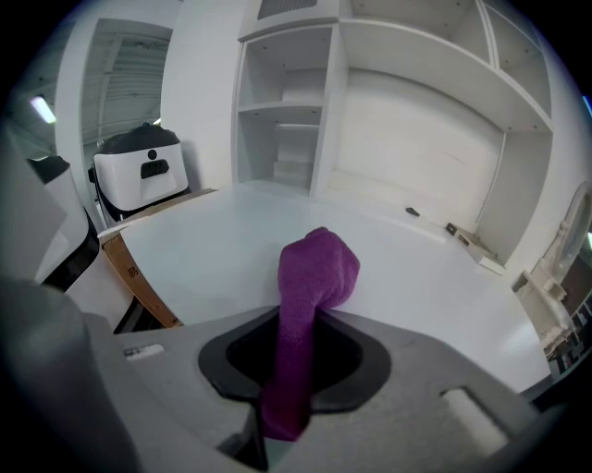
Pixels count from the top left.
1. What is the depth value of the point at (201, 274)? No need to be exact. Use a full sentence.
Looking through the camera, the point at (201, 274) is about 14 cm away.
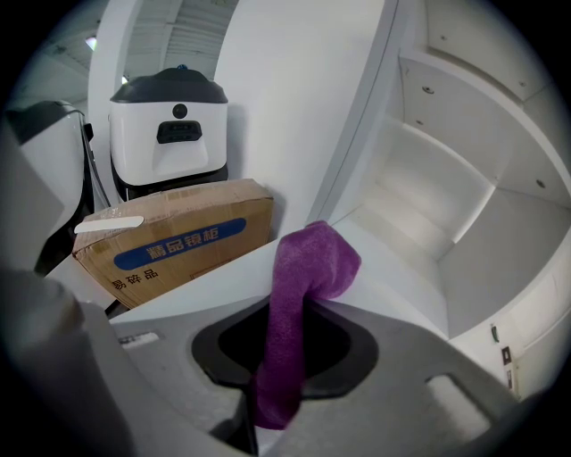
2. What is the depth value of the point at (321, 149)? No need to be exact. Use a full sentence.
Looking through the camera, the point at (321, 149) is about 38 cm away.
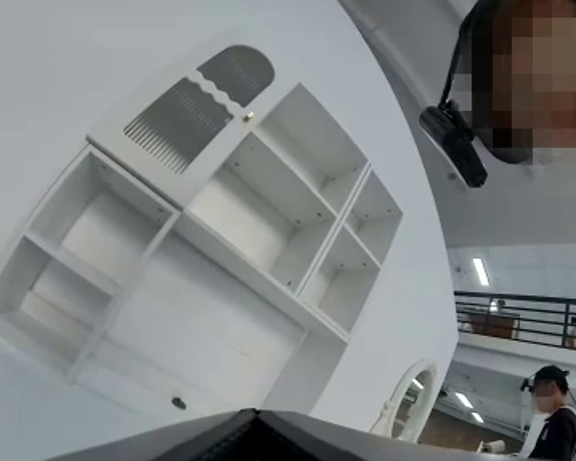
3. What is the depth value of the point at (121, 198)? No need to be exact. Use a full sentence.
Looking through the camera, the point at (121, 198) is about 67 cm away.
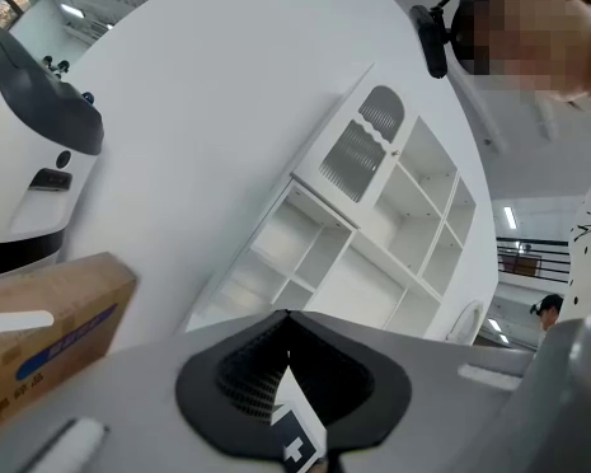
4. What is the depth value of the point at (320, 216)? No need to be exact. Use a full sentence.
Looking through the camera, the point at (320, 216) is about 70 cm away.
